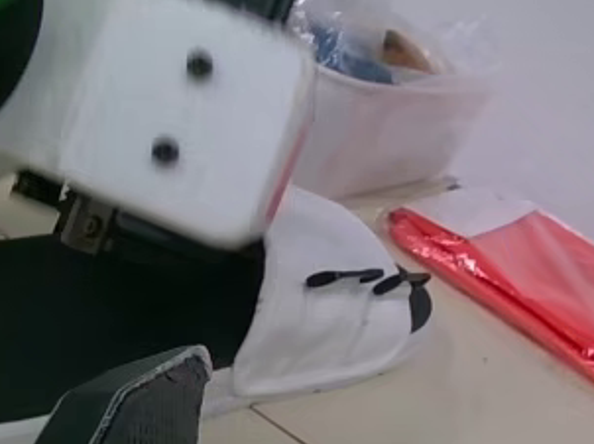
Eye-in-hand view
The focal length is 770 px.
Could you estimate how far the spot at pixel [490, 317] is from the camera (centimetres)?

44.3 centimetres

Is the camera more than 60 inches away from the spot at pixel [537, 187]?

No

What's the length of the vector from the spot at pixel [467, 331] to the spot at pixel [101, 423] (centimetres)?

36.4 centimetres

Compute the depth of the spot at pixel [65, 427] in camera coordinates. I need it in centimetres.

7.4 centimetres

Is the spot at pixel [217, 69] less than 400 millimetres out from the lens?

Yes

